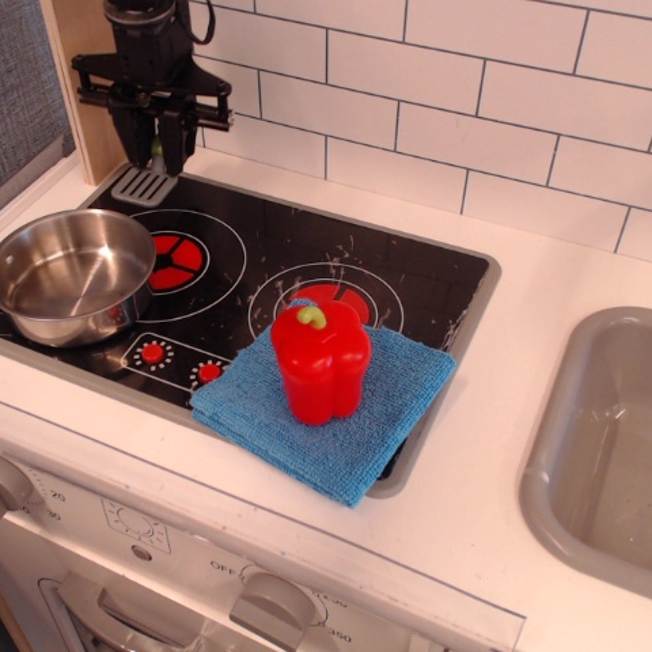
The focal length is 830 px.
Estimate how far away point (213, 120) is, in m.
0.502
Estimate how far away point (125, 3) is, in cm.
45.1
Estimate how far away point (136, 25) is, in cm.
45.1
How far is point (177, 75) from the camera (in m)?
0.497
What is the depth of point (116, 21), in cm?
45.2
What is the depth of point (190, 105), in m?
0.506
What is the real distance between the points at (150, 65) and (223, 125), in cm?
5.5
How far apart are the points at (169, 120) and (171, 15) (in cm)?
6.3
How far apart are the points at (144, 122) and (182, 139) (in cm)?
3.8
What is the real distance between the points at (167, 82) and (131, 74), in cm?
2.2
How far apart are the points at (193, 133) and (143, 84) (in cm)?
5.4
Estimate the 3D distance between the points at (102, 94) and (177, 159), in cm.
6.0
